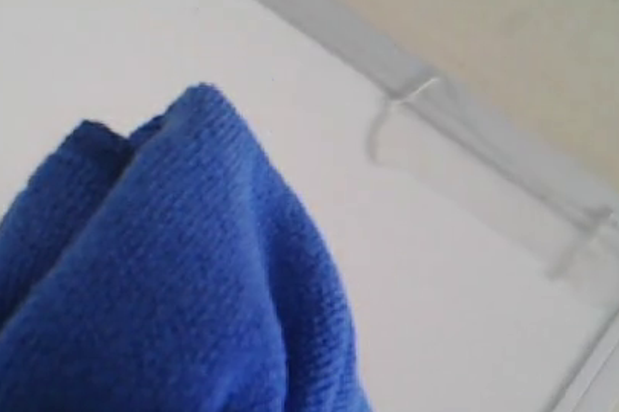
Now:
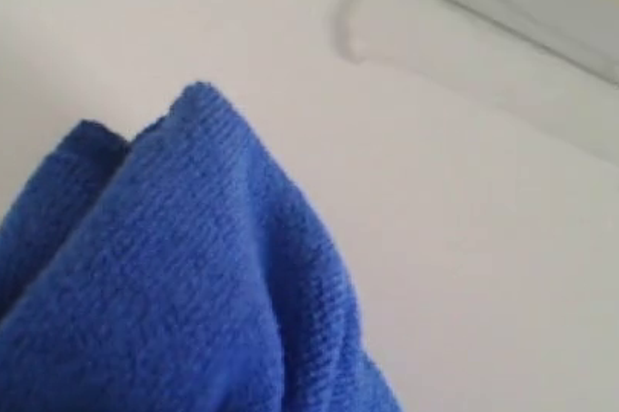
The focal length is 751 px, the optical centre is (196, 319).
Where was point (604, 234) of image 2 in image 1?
[524, 305]
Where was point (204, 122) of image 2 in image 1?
moved
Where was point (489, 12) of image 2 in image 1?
[474, 144]
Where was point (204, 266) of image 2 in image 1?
moved
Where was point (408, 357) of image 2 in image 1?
[385, 369]
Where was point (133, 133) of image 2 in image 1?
hidden
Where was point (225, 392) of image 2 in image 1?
moved
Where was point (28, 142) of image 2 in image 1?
hidden
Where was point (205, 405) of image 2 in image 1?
moved
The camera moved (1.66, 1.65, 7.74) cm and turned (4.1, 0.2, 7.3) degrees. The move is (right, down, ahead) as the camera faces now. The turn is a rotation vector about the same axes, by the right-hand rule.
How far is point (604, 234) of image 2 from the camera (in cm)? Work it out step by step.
In image 1: (524, 305)
Lens distortion: small
Without the rotation = (524, 305) rotated by (-4.1, -0.2, -7.3) degrees = (520, 317)
Shift in x = 520 − 604 = -84 px
Pixels from centre = 520 − 196 = 324 px
Depth = (focal length × move right − pixels from centre × move ahead) / shift = (751 × 1.66 − 324 × 7.74) / (-84) = (1246.66 − 2507.76) / (-84) = -1261.1 / (-84) = 15.0 cm
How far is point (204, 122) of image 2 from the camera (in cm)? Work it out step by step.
In image 1: it moved, so can't triangulate
Depth ≈ 9.8 cm
